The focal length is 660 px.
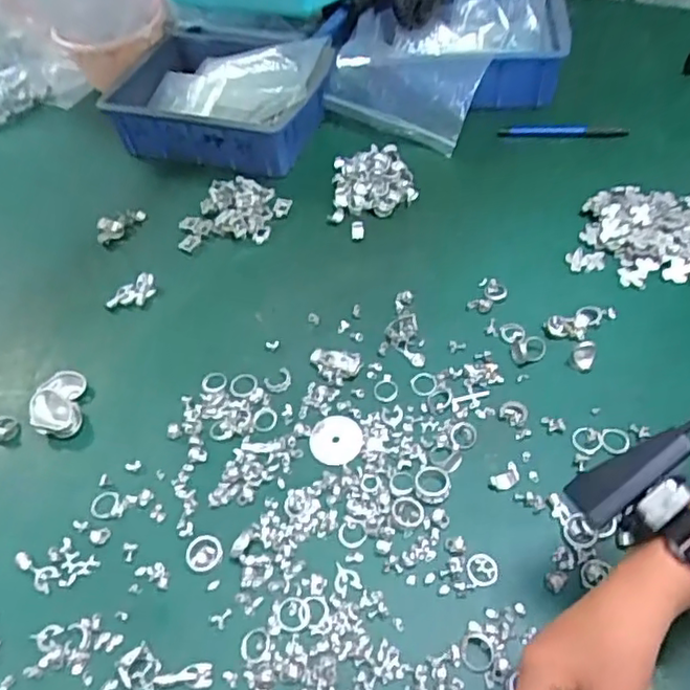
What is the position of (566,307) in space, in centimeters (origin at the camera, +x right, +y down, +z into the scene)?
(20.1, -3.4, 59.5)

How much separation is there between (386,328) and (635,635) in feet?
1.079

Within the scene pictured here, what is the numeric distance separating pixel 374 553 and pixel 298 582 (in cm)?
5.7

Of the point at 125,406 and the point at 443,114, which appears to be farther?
the point at 443,114

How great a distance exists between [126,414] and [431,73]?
51.8 centimetres

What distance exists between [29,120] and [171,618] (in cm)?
72.3

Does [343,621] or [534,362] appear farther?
[534,362]

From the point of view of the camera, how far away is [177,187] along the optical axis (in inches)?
30.38

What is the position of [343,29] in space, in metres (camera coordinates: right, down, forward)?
(-0.001, -0.414, 0.864)

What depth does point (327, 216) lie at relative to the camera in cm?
71.1

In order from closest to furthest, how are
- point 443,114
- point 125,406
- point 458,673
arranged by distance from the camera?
point 458,673 < point 125,406 < point 443,114

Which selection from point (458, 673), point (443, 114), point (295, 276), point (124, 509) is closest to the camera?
point (458, 673)

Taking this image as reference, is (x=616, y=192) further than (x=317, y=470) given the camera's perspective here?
Yes

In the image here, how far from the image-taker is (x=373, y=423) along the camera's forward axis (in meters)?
0.541

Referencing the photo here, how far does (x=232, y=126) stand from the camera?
0.737 meters

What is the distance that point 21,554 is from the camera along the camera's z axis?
493 mm

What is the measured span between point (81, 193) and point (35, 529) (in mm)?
444

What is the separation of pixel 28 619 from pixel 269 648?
0.589 feet

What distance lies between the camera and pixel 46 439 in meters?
0.568

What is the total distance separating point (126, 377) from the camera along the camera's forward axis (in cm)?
60.5

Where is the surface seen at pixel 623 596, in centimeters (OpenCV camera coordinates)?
(14.8, 13.3, 34.9)

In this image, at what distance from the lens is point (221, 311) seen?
643 mm

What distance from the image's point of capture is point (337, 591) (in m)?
0.460
